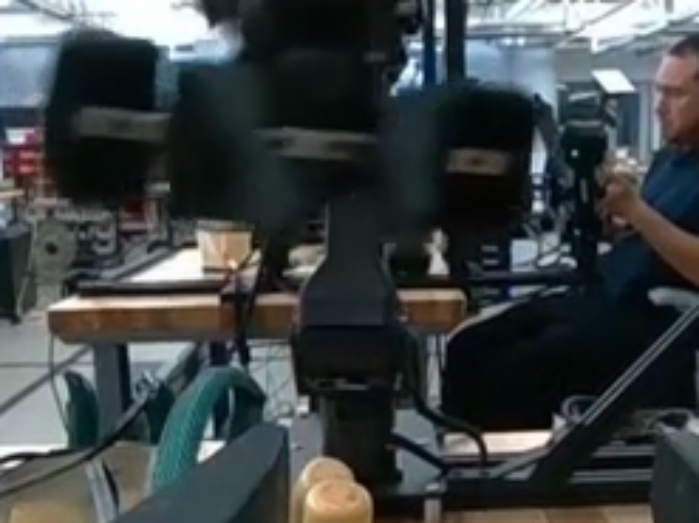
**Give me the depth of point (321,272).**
Roughly 2.2 feet.

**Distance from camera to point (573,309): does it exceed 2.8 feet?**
Yes.

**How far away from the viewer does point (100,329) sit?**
Roughly 5.6 feet.

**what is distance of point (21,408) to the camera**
Roughly 12.7 feet.

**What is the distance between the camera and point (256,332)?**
Roughly 5.5 feet.

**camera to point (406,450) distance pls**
Roughly 2.2 feet.

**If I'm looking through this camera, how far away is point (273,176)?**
Roughly 1.1 feet.

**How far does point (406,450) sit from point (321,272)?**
Roughly 0.5 feet.

